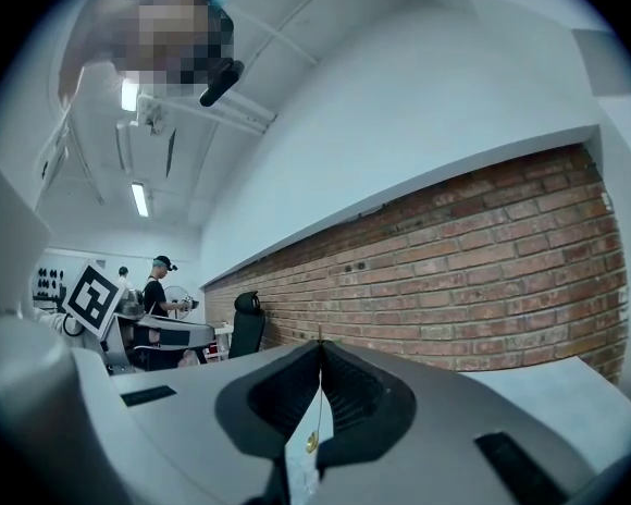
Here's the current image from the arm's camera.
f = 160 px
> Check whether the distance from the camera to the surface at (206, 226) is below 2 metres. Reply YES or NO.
NO
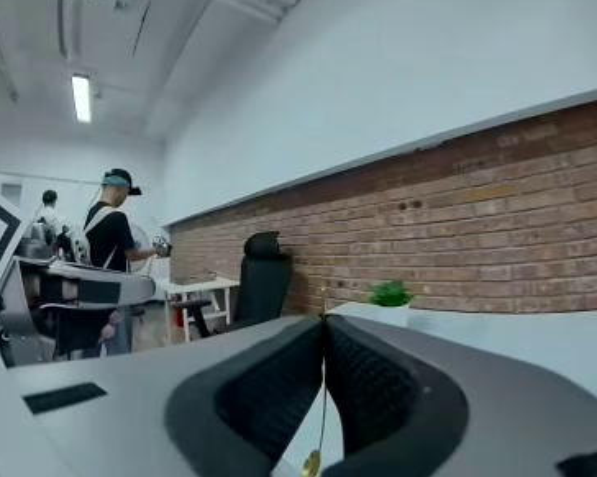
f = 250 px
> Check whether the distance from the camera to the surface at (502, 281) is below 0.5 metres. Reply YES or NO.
NO
